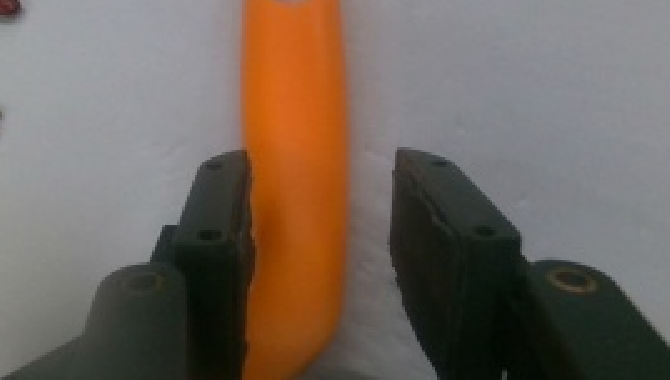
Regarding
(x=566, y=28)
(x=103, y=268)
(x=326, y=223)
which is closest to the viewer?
(x=326, y=223)

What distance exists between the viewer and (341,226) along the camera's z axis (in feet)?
0.33

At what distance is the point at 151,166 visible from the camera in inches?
5.06

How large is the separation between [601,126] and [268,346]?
0.10 meters

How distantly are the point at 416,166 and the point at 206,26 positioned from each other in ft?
0.26

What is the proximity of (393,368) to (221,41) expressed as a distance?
91 millimetres

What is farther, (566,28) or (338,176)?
(566,28)

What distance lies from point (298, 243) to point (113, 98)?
0.229ft

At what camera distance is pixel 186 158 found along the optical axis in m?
0.13

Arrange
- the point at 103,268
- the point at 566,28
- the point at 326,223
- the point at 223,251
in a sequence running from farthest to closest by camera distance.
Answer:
the point at 566,28, the point at 103,268, the point at 326,223, the point at 223,251

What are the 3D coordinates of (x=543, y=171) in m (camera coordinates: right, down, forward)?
(0.049, -0.005, 0.135)

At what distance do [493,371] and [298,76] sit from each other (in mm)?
62

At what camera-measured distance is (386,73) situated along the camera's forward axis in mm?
141

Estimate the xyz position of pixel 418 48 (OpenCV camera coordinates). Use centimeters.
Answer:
(2.1, -3.7, 14.3)

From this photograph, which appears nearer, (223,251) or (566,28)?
(223,251)

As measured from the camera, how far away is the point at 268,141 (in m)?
0.10

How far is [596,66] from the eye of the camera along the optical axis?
144 mm

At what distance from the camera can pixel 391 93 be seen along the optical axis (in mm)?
139

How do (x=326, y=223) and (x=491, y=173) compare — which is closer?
(x=326, y=223)

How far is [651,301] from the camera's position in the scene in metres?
0.13

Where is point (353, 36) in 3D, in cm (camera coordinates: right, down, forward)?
(0.5, -4.1, 14.3)

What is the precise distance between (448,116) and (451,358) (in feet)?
0.24

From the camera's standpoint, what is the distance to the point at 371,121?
13.6cm
